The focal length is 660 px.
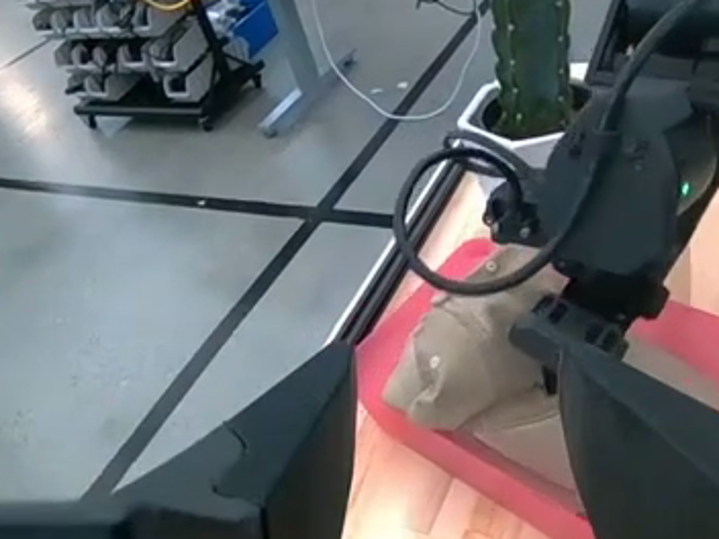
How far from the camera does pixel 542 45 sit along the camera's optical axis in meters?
0.535

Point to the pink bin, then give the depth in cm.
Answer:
(705,341), 46.8 cm

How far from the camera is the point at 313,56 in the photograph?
3317mm

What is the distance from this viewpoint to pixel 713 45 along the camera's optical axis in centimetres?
29.4

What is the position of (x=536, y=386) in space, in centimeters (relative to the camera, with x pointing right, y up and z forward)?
(11.7, -7.7, 42.9)

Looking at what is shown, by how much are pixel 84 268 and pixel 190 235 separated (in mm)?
459

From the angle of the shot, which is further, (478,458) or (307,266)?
(307,266)

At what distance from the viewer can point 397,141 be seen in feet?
9.266

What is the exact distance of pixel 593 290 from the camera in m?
0.372

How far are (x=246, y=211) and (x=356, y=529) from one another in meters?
2.338

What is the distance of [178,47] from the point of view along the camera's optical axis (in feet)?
10.775

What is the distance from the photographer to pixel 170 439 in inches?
75.11

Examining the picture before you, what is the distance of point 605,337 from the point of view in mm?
343

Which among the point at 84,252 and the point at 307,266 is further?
the point at 84,252

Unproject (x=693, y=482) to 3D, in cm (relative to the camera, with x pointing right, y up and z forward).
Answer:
(3.4, -2.1, 6.4)

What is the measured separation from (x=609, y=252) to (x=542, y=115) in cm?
32.8

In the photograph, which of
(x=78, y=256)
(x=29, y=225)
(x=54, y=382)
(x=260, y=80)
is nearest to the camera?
(x=54, y=382)

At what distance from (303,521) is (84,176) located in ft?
12.060
